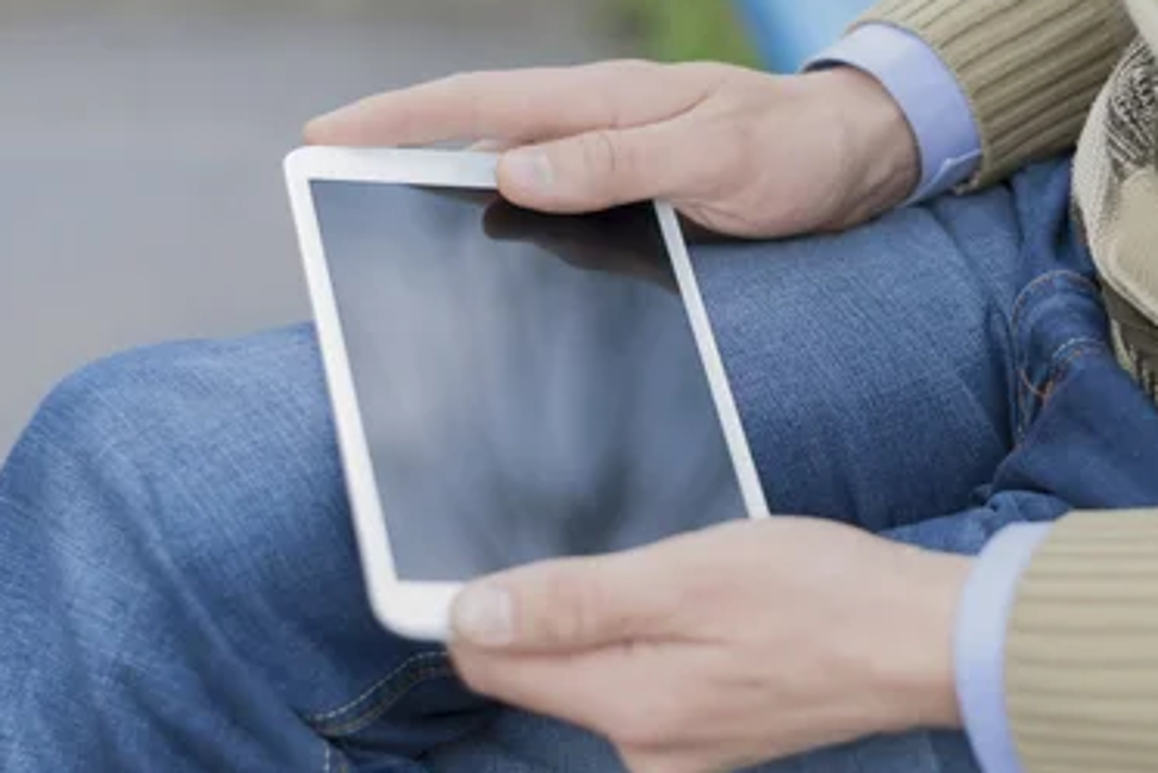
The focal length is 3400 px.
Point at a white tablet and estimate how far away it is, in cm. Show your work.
Pixel: (504, 374)
Endpoints: (293, 156), (665, 535)
Size in pixels = sqrt((665 - 293)^2 + (535 - 156)^2) = 531 px
Real size: about 19.0 cm
Distance = focal length * real size / size in pixels = 3400 * 19.0 / 531 = 121.7 cm
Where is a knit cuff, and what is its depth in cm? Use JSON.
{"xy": [1122, 665], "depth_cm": 106.3}
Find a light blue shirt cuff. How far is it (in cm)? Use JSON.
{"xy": [991, 656], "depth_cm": 108.5}
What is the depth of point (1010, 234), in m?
1.35
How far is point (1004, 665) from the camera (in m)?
1.08
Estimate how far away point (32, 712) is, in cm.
113.5
